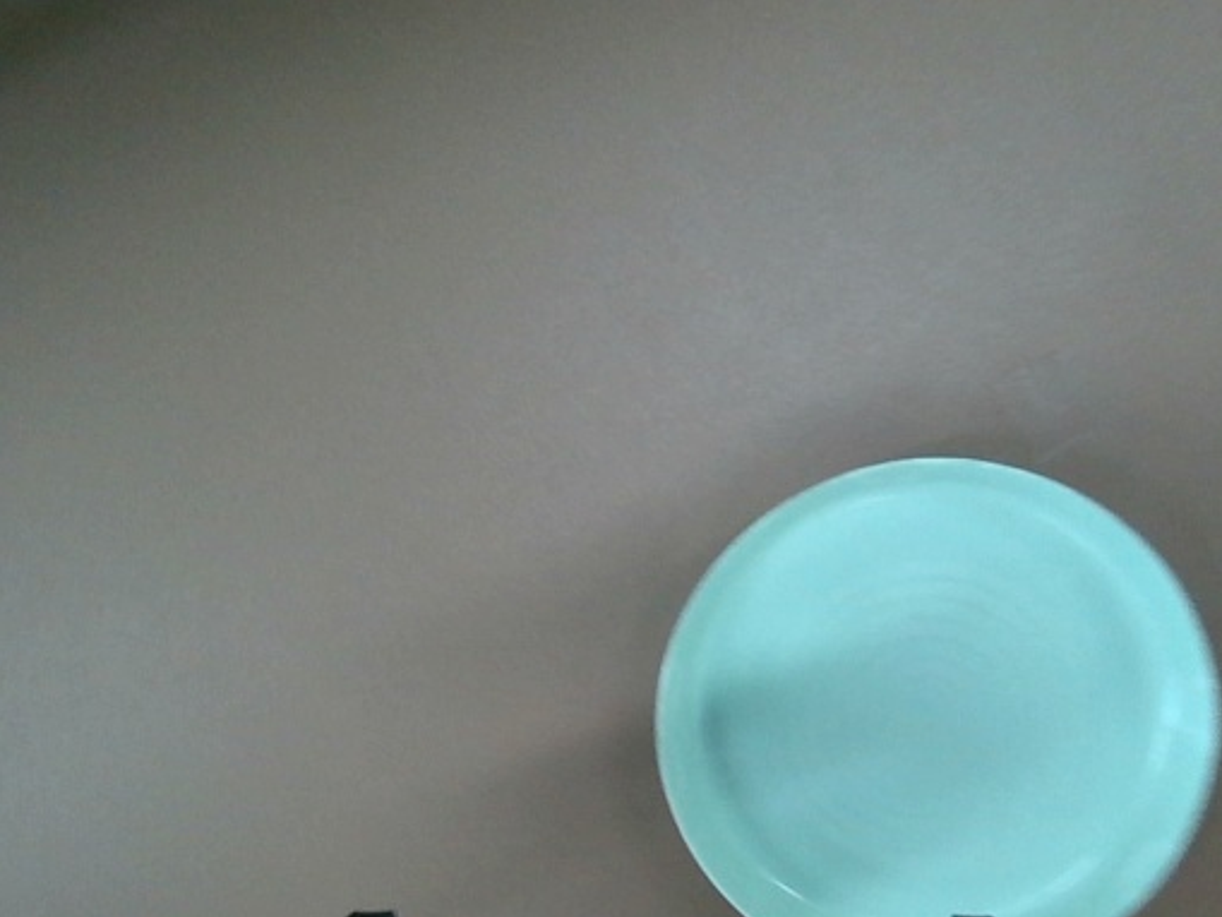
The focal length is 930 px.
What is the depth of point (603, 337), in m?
0.30
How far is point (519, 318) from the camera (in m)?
0.31
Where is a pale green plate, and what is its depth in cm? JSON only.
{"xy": [937, 687], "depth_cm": 31.9}
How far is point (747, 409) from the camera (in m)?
0.31
